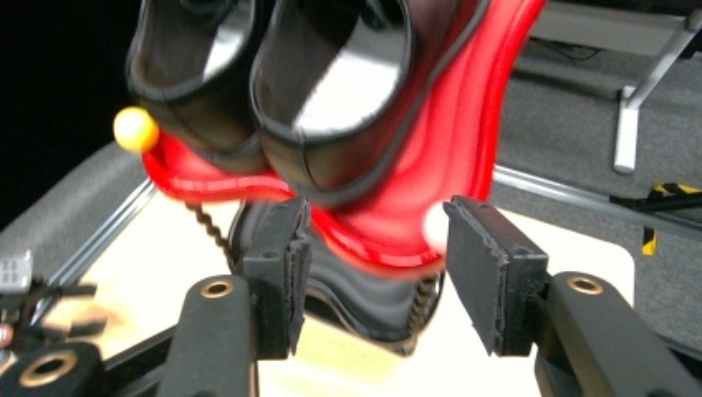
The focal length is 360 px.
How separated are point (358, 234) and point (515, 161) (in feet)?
4.20

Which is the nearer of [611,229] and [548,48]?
[611,229]

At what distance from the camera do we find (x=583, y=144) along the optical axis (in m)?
1.36

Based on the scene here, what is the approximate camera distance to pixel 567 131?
1403mm

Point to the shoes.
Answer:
[331, 91]

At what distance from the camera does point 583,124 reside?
1414 millimetres

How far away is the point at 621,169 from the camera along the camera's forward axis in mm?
1276

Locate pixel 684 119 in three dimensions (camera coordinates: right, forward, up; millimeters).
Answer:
(1300, 1392, 305)

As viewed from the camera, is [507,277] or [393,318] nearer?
[507,277]

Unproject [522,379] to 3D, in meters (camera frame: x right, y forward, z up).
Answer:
(0.223, 0.463, -0.236)

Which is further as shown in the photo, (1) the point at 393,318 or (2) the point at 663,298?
(2) the point at 663,298

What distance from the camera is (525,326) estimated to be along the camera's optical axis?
73 millimetres

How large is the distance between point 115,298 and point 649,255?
143.1 centimetres

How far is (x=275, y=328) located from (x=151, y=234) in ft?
2.11

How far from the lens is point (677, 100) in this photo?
1447mm

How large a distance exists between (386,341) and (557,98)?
4.866ft

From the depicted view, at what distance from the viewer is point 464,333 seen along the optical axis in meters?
0.50

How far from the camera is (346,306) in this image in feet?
1.44
